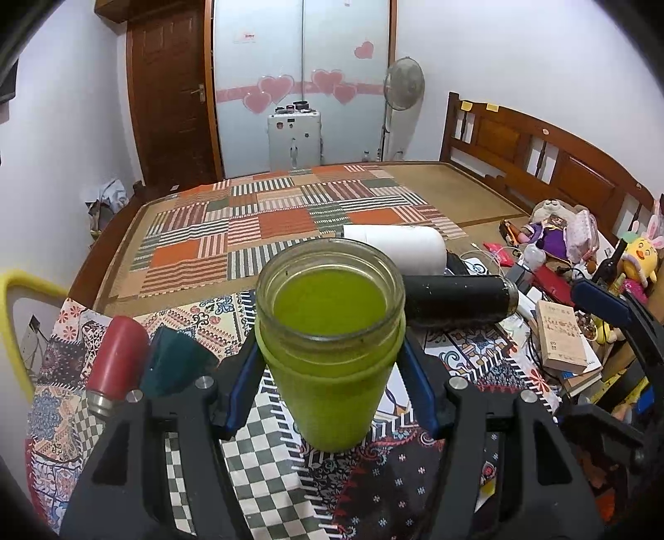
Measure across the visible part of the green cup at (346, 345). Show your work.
Physical size ~ 5.3 cm
Opposite edges: (257, 342), (400, 347)
Apparent size = sqrt((400 - 257)**2 + (347 - 342)**2) = 143 px
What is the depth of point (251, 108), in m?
1.64
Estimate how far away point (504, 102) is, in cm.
95.3
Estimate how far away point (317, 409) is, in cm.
10.0
